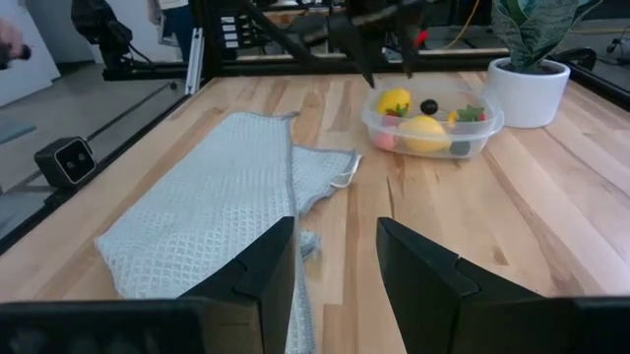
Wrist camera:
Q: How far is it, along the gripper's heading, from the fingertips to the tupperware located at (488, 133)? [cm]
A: approx. 25.7 cm
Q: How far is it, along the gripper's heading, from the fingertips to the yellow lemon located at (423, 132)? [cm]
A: approx. 25.8 cm
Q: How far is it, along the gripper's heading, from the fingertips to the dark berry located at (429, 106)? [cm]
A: approx. 37.6 cm
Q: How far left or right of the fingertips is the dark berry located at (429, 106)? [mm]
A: 157 mm right
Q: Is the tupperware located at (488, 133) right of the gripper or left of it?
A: right
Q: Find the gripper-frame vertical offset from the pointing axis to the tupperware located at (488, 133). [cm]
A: 2.5 cm down
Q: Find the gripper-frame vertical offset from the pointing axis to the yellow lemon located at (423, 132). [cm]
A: 2.4 cm down
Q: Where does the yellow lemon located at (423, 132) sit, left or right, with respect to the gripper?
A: right
